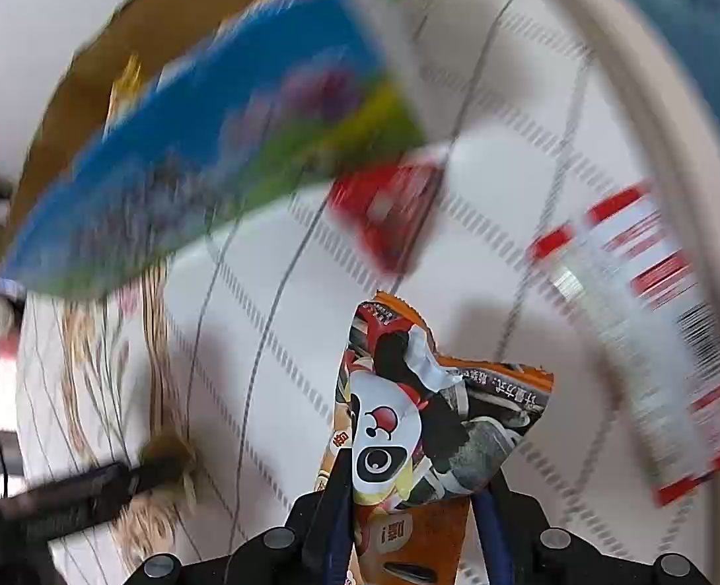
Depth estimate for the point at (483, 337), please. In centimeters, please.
18.0 cm or so.
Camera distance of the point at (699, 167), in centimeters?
Close to 14.5 cm.
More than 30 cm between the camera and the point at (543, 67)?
No.
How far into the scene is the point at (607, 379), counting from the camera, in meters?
Somewhere near 0.153 m.
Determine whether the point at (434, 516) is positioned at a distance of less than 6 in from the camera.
Yes.
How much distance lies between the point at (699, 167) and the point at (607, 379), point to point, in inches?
Close to 4.8 in.
